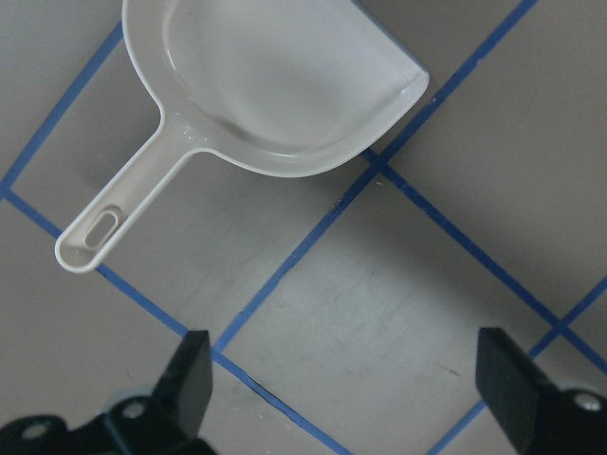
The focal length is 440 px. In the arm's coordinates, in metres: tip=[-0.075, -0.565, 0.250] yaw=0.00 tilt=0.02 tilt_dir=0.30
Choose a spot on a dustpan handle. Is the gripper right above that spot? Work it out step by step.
Dustpan handle: pixel (87, 241)
Going straight down, the gripper lands at: (326, 215)
Error right in the picture ≈ -0.172 m
Error up in the picture ≈ -0.001 m
Picture right, in the arm's axes = (cos(yaw), sin(yaw)) = (cos(0.00), sin(0.00)) = (1.000, 0.000)
Picture up, in the arm's axes = (-sin(yaw), cos(yaw)) = (0.000, 1.000)
Move = error right × picture right + error up × picture up = -0.172 × (1.000, 0.000) + (-0.001) × (0.000, 1.000) = (-0.172, -0.001) m
Goal = tip + move = (-0.075, -0.565) + (-0.172, -0.001) = (-0.247, -0.566) m
Distance to move = √((-0.172)² + (-0.001)²) = 0.172 m
Lined up (within 0.02 m)? 0.172 ≥ 0.02, so no
